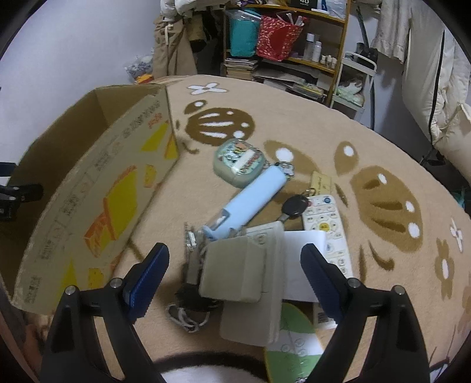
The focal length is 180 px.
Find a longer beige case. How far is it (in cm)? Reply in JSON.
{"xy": [256, 312], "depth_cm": 11.8}
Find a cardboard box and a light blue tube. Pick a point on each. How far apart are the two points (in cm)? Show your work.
Cardboard box: pixel (97, 188), depth ≈ 11.2 cm
Light blue tube: pixel (253, 197), depth ≈ 18.4 cm
Gap in the image plane ≈ 12.6 cm
Depth gap = 18.4 − 11.2 = 7.2 cm
Distance = √(gap in the image plane² + depth gap²) = √(12.6² + 7.2²) = 14.5 cm
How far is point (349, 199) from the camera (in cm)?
20.4
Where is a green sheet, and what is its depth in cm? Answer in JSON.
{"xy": [291, 347], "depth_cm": 11.0}
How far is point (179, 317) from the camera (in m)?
0.131
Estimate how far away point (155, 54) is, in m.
0.819
